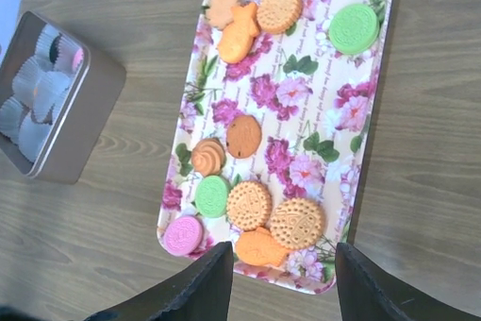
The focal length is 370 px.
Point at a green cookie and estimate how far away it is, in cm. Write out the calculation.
Position in the image: (356, 24)
Endpoints: (336, 47), (372, 10)
Size in the image = sqrt((372 - 336)**2 + (47 - 10)**2) = 52 px
Physical size ~ 4.2 cm
Distance from the camera = focal length * physical size / size in the image = 370 * 4.2 / 52 = 29.9 cm
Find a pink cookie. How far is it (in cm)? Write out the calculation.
Position in the image: (183, 233)
Endpoints: (167, 251), (197, 221)
Size in the image = sqrt((197 - 167)**2 + (251 - 221)**2) = 42 px
Physical size ~ 4.4 cm
Distance from the camera = focal length * physical size / size in the image = 370 * 4.4 / 42 = 38.8 cm
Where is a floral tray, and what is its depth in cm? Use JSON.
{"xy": [309, 93], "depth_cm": 34.5}
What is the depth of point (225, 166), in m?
0.383
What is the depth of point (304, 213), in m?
0.323
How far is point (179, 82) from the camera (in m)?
0.432
